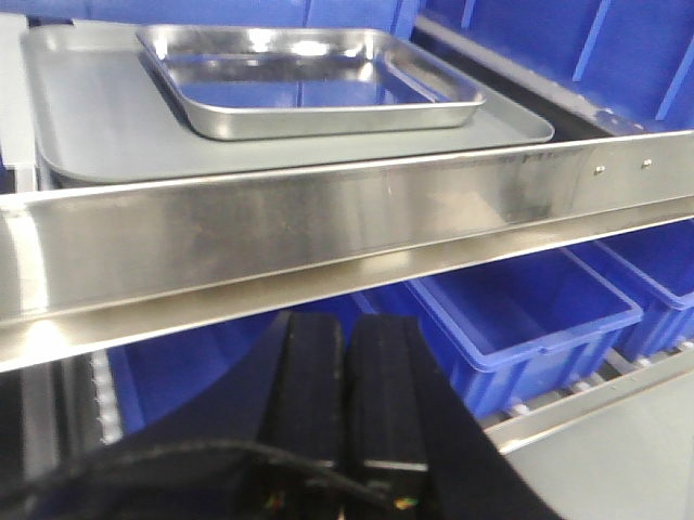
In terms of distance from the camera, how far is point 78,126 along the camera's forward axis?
319 millimetres

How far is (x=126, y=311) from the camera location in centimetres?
28.0

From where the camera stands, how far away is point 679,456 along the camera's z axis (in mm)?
1216

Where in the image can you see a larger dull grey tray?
(99,134)

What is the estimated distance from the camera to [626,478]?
1.147 meters

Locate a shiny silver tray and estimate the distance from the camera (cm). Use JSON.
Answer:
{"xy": [309, 81], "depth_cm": 47.4}

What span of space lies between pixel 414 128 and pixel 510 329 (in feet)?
2.430

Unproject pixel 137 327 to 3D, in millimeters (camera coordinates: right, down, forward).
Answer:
(-105, 49, 287)

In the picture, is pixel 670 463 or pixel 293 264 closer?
pixel 293 264

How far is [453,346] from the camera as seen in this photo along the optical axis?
0.779 metres

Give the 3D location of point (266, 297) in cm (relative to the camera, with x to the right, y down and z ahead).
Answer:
(-4.0, 3.7, 32.2)

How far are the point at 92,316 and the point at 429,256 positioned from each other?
22.2 cm

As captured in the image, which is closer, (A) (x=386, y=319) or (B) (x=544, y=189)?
(A) (x=386, y=319)

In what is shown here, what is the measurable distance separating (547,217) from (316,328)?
0.357 metres

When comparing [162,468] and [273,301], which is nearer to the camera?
[162,468]

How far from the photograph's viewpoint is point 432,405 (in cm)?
8.5

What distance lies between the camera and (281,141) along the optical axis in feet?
1.107

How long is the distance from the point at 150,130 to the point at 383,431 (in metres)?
0.285

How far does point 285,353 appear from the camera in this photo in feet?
0.321
